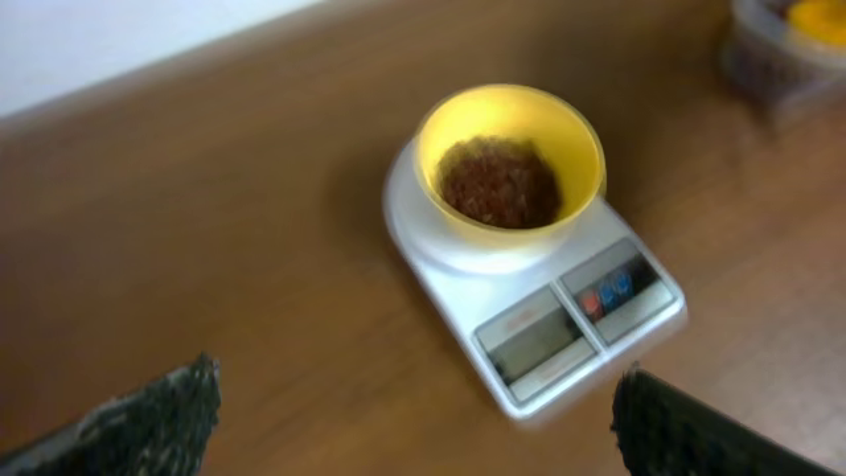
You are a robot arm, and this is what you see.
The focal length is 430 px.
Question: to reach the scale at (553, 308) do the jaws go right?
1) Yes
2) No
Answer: 1

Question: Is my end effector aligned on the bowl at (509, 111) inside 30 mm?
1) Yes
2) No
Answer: 2

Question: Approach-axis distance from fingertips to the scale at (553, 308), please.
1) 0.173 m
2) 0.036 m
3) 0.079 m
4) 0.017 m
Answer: 1

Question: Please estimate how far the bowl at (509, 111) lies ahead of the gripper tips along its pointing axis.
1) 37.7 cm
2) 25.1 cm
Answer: 2

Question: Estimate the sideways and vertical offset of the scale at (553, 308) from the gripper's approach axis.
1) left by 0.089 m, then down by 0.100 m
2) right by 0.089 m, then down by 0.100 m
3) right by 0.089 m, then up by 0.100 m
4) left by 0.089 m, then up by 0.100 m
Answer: 2

